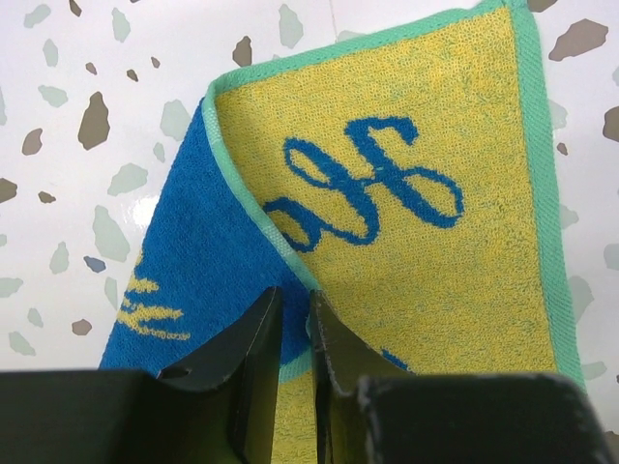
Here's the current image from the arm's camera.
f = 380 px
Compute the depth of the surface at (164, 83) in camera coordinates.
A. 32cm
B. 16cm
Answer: B.
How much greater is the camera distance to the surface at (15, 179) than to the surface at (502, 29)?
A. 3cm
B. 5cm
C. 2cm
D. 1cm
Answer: A.
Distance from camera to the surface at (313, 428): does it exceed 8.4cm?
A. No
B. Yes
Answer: B.
